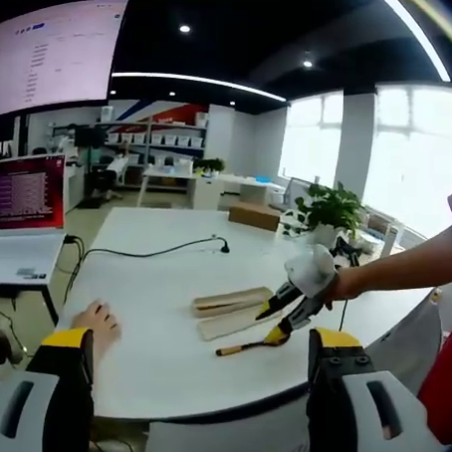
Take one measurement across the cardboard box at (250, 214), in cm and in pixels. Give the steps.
Real size ≈ 29.1 cm
Endpoints: (230, 209), (279, 221)
Apparent size = √((279 - 230)² + (221 - 209)²) = 50 px
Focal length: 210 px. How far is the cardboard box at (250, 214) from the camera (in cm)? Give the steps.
Depth = focal length × real size / apparent size = 210 × 29.1 / 50 = 122.2 cm
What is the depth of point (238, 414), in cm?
26.9
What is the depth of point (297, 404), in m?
0.279
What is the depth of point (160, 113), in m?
5.259
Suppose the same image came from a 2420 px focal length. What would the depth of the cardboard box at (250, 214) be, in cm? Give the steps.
Depth = focal length × real size / apparent size = 2420 × 29.1 / 50 = 1408.4 cm
